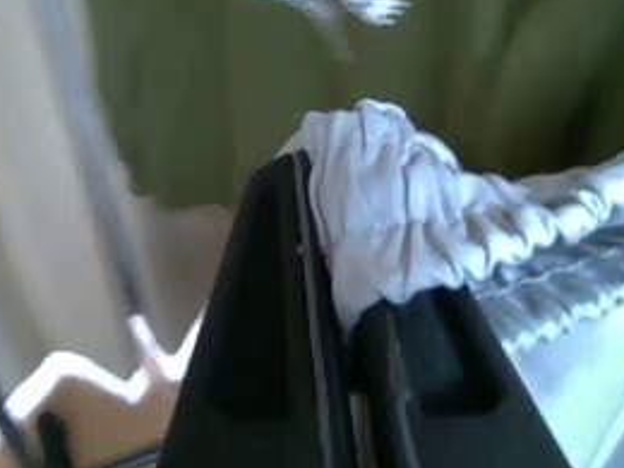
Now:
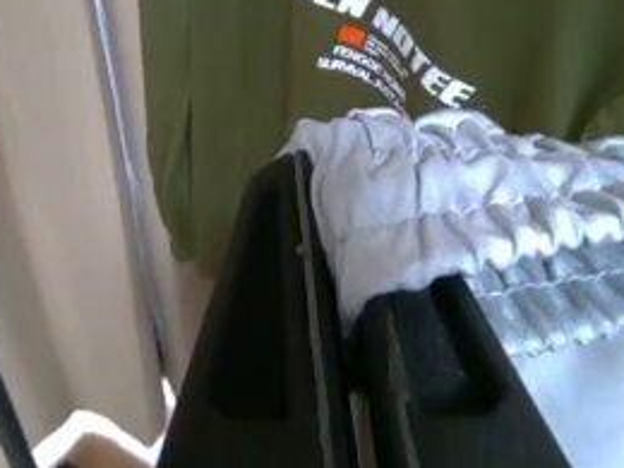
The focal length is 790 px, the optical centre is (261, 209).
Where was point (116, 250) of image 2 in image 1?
[71, 193]
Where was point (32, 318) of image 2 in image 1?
out of view
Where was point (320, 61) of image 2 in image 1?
out of view
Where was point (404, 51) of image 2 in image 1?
out of view
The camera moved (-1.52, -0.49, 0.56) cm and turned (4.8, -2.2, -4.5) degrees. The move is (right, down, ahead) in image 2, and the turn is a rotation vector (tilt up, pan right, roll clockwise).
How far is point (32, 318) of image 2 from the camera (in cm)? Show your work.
In image 1: out of view, so can't triangulate
Depth: about 93.7 cm
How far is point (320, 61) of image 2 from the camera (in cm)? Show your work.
In image 1: out of view, so can't triangulate
Depth: about 53.9 cm
